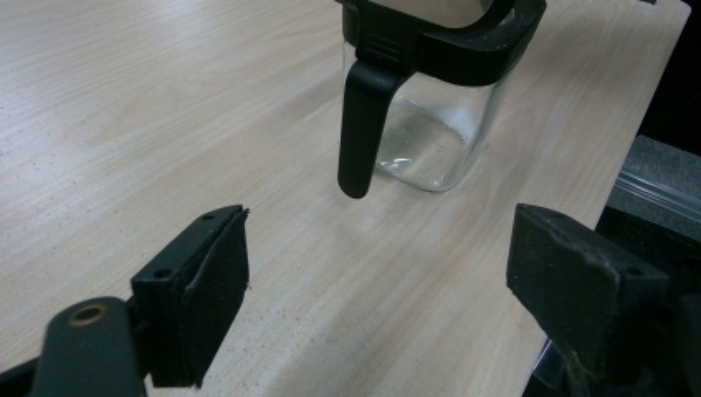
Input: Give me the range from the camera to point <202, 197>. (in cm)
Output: about 18.4 centimeters
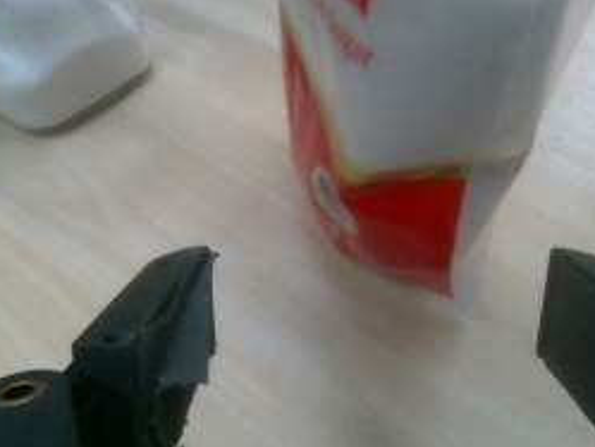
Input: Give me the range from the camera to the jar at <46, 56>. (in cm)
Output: about 22.1 centimeters
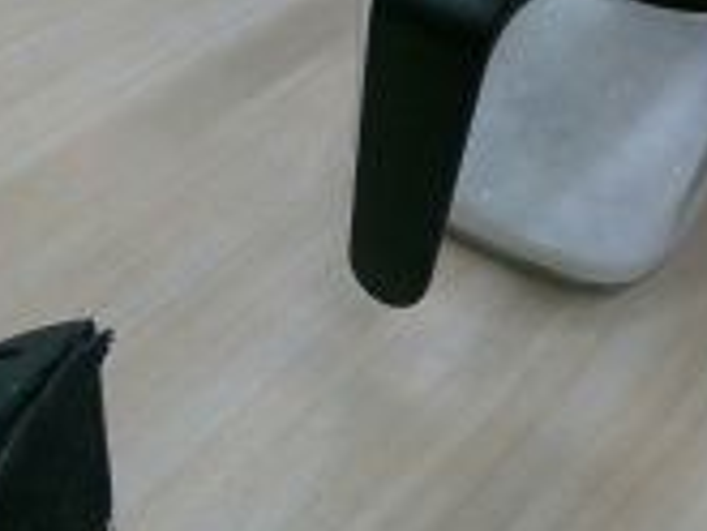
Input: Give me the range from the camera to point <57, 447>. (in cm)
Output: about 8.4 centimeters
